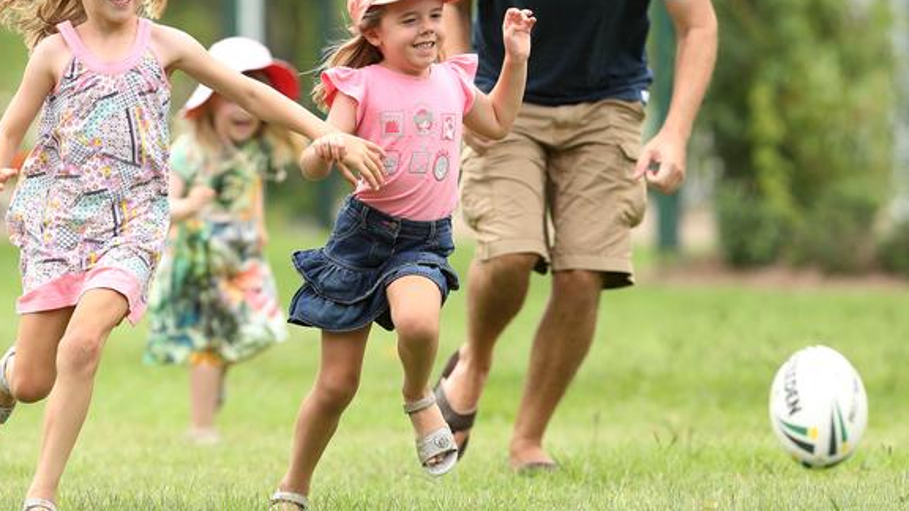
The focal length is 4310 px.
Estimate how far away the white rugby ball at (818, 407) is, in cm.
1308.6
